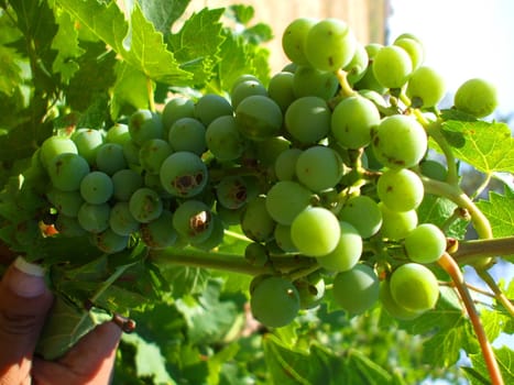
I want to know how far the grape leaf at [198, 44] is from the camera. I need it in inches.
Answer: 14.0
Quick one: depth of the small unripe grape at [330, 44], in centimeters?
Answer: 27.3
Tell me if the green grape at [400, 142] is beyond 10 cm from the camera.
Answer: yes
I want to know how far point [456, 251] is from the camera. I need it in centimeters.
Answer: 30.2
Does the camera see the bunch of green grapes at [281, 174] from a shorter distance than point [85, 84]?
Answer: yes
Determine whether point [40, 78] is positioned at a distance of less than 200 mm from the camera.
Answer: no
